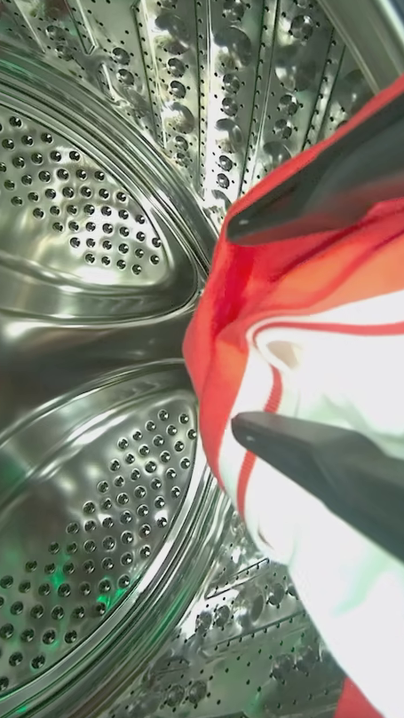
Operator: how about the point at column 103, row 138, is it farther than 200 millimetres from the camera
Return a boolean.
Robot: true
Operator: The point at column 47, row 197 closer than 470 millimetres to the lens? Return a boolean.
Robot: true
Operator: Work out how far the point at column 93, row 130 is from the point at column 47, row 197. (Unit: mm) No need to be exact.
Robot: 66
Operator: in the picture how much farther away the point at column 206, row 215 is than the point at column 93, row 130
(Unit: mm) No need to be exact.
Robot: 54
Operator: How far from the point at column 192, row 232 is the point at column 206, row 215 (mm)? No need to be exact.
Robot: 20
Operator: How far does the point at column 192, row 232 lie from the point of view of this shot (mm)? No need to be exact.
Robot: 378
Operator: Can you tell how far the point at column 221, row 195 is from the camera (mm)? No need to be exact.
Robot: 348
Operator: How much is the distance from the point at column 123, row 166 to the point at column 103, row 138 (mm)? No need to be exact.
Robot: 27
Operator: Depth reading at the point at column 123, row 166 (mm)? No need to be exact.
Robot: 344
